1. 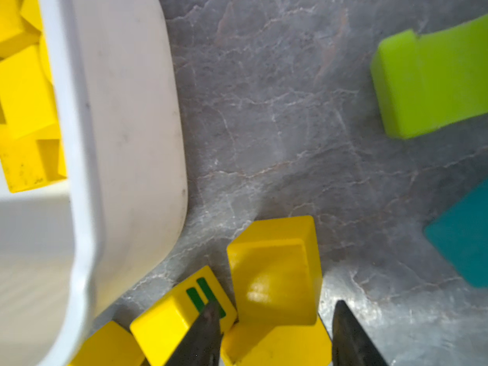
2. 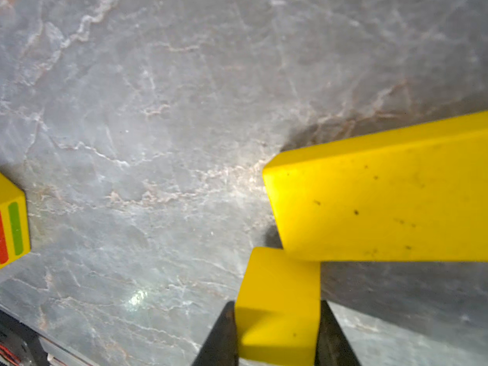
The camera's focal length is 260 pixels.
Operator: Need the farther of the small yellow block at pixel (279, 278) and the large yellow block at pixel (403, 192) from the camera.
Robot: the small yellow block
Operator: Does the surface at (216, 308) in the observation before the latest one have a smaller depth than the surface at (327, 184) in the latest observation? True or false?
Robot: false
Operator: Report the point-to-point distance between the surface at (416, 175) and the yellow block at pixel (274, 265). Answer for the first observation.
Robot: approx. 6.5 centimeters
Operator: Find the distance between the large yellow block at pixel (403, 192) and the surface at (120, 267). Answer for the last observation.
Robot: approx. 15.7 centimeters
